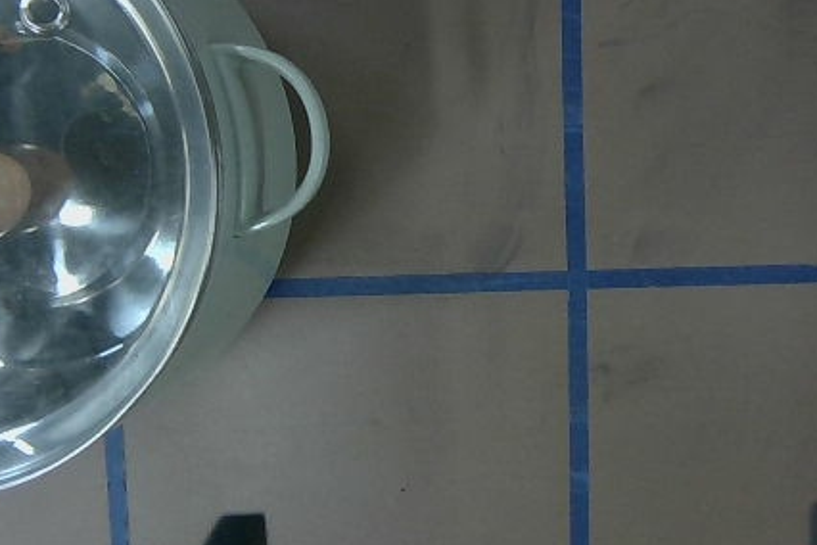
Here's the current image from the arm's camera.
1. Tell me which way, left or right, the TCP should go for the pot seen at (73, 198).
left
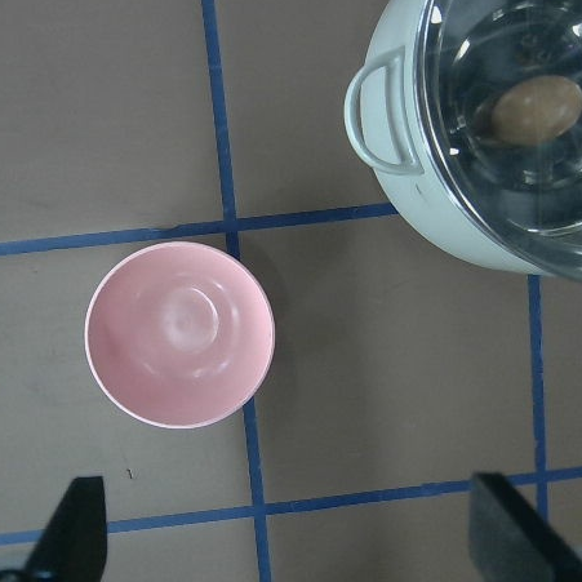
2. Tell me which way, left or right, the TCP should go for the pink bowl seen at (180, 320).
left
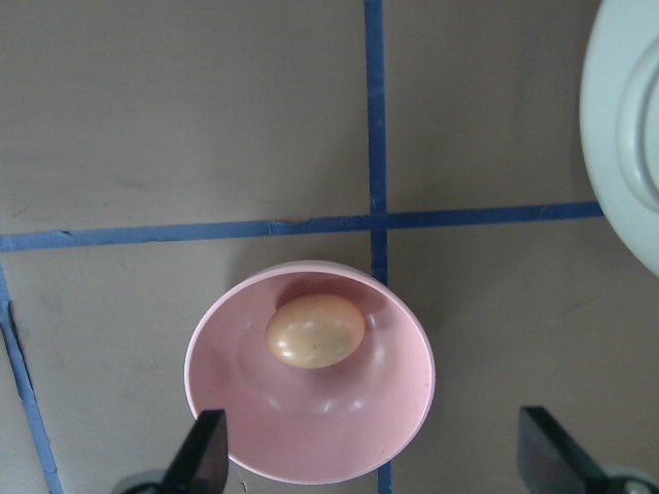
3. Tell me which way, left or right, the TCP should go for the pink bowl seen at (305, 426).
left
